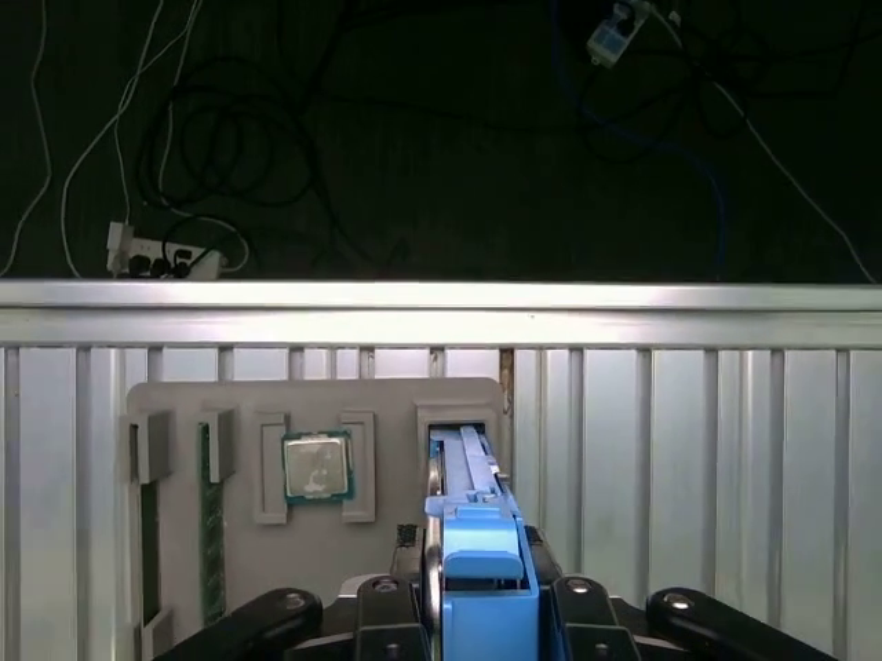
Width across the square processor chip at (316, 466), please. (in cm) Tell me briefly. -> In reality, the square processor chip at (316, 466) is 3.7 centimetres wide.
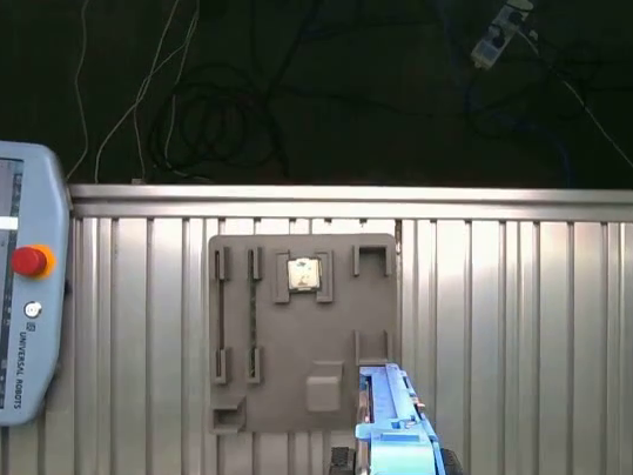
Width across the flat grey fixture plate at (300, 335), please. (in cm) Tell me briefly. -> In reality, the flat grey fixture plate at (300, 335) is 20.5 centimetres wide.
